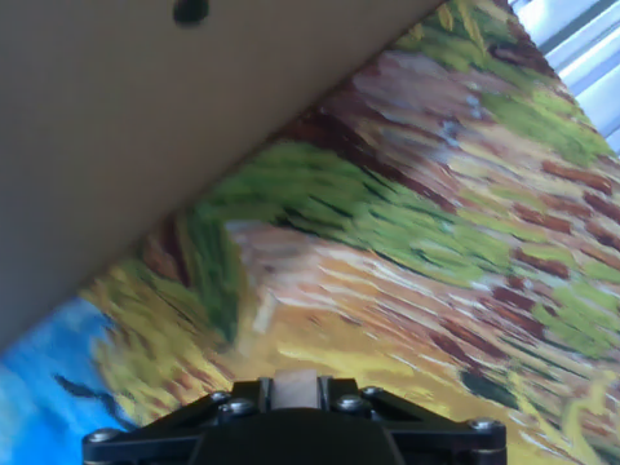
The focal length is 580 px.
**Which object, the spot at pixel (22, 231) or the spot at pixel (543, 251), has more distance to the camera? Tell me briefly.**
Probably the spot at pixel (543, 251).

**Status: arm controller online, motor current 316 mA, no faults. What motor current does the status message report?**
The reported motor current is 316 mA.

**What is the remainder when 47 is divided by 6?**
5

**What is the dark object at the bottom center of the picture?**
It is a black gripper with metal screws.

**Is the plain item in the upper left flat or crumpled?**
Flat

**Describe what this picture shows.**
A black gripper is in front of a colorful surface with painterly strokes of green, yellow, brown and blue, partly covered by a plain brownish-grey panel.

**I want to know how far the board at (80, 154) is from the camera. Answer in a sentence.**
I'd say 36.3 cm.

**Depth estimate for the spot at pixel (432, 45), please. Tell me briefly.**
Estimated at 45.3 cm.

